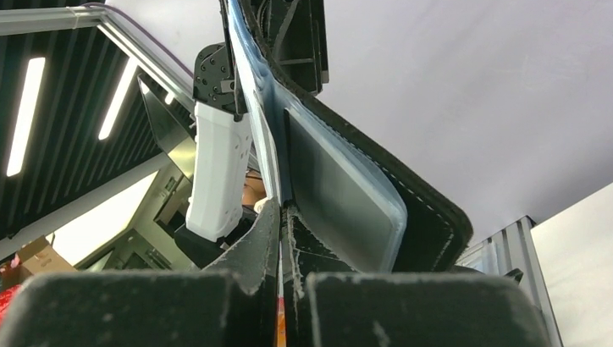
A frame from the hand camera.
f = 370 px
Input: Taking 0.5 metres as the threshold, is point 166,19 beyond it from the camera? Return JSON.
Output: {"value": true}
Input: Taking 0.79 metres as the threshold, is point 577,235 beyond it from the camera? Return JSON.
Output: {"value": false}
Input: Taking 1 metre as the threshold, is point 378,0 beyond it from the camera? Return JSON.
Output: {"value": false}
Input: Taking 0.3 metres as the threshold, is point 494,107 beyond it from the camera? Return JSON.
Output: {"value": true}
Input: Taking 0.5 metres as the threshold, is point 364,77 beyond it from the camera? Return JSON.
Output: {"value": true}
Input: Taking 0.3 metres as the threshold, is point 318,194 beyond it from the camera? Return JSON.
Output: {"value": false}
